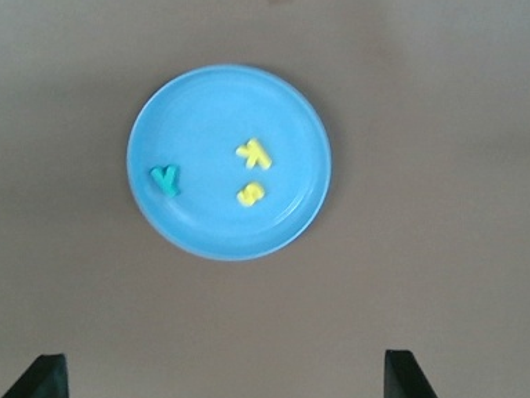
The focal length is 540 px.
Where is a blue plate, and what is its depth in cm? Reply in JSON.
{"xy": [228, 154], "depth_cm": 53.8}
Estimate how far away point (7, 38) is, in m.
0.52
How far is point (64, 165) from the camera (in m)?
0.55
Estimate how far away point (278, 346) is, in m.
0.61
